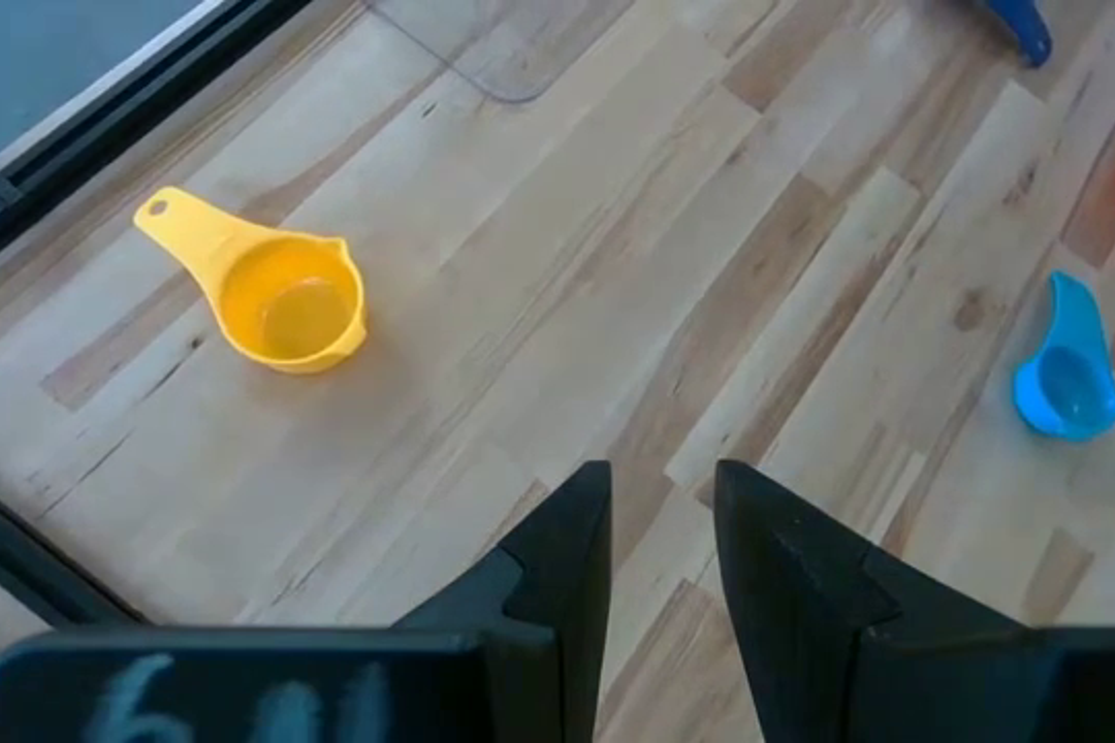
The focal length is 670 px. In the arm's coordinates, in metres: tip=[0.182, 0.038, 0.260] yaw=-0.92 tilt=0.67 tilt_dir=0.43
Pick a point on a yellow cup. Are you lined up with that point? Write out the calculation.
Yellow cup: at (285, 300)
Going straight down, the gripper lands at: (545, 561)
Error right in the picture ≈ -0.151 m
Error up in the picture ≈ 0.142 m
Picture right, in the arm's axes = (cos(yaw), sin(yaw)) = (cos(-0.92), sin(-0.92)) = (0.606, -0.796)
Picture up, in the arm's axes = (-sin(yaw), cos(yaw)) = (0.796, 0.606)
Move = error right × picture right + error up × picture up = -0.151 × (0.606, -0.796) + 0.142 × (0.796, 0.606) = (0.022, 0.206) m
New position = tip + move = (0.182, 0.038) + (0.022, 0.206) = (0.204, 0.244) m
Length of the move = √(0.022² + 0.206²) = 0.207 m
Lined up (within 0.02 m)? 0.207 ≥ 0.02, so no
